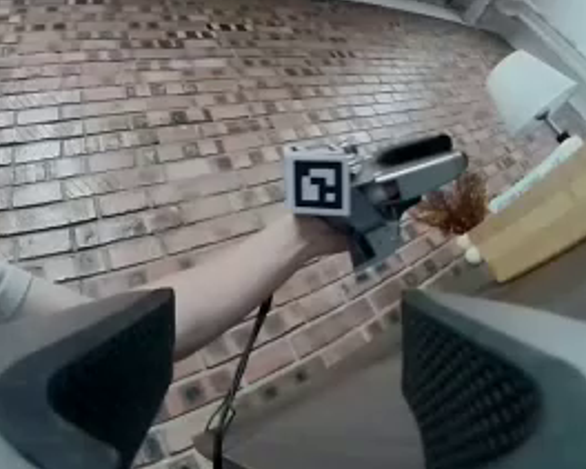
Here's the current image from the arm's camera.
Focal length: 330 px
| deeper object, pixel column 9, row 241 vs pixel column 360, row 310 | pixel column 360, row 310 |
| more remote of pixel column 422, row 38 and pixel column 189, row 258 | pixel column 422, row 38 |
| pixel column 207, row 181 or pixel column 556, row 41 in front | pixel column 207, row 181 |
